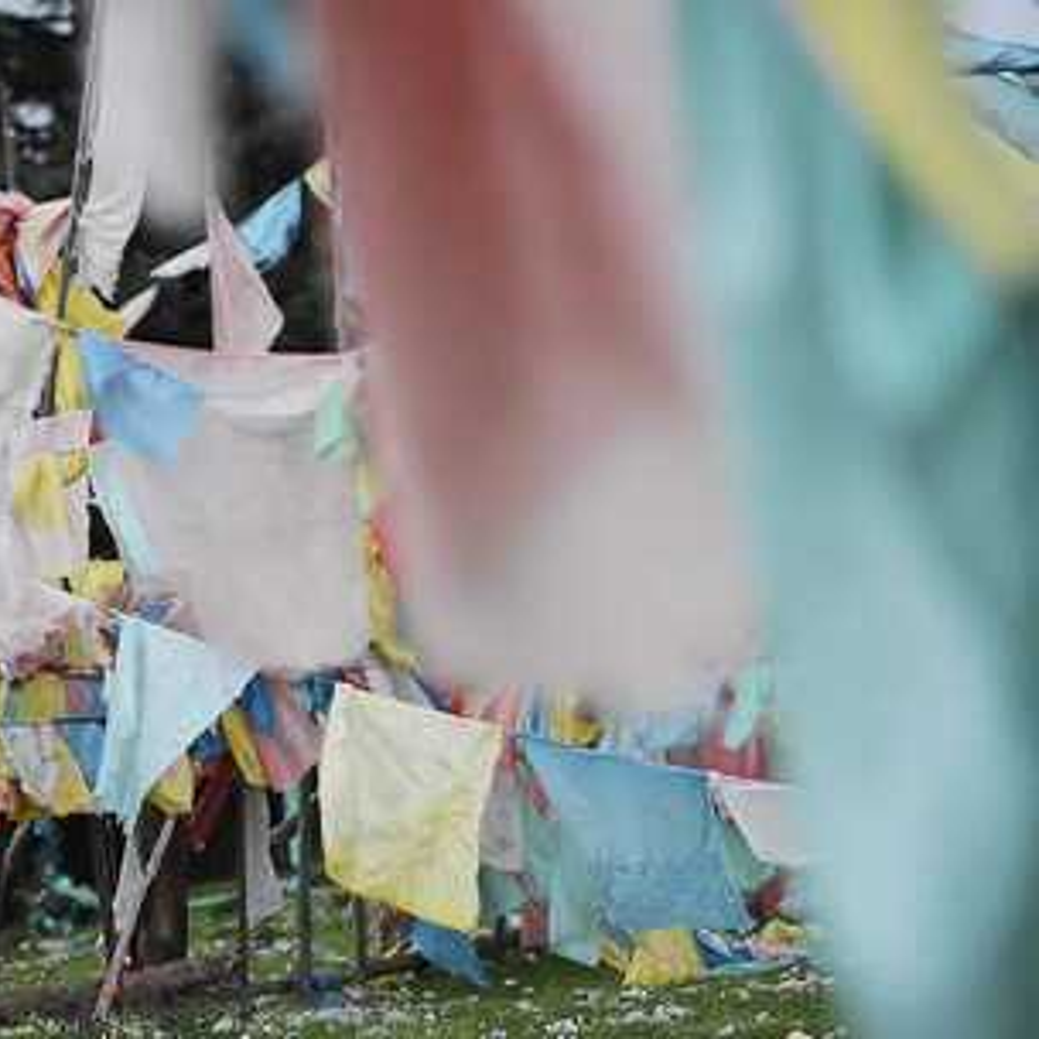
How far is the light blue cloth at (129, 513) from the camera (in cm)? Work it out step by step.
Edge pixels: (93, 447), (151, 582)
Physical size ≈ 44.0 cm
Size in pixels = sqrt((151 - 93)^2 + (582 - 447)^2) = 147 px
Focal length ≈ 5100 px
Distance from the camera = focal length * physical size / size in pixels = 5100 * 44.0 / 147 = 1526.5 cm
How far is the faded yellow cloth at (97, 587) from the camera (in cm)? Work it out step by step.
Edge pixels: (65, 584), (127, 585)
Physical size ≈ 28.2 cm
Size in pixels = sqrt((127 - 65)^2 + (585 - 584)^2) = 62 px
Distance from the camera = focal length * physical size / size in pixels = 5100 * 28.2 / 62 = 2319.7 cm
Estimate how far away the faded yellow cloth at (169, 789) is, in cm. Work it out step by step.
Edge pixels: (184, 755), (184, 815)
Physical size ≈ 28.0 cm
Size in pixels = 815 - 755 = 60 px
Distance from the camera = focal length * physical size / size in pixels = 5100 * 28.0 / 60 = 2380.0 cm
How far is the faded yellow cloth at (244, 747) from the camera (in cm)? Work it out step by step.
Edge pixels: (227, 710), (262, 788)
Physical size ≈ 38.3 cm
Size in pixels = sqrt((262 - 227)^2 + (788 - 710)^2) = 85 px
Distance from the camera = focal length * physical size / size in pixels = 5100 * 38.3 / 85 = 2298.0 cm
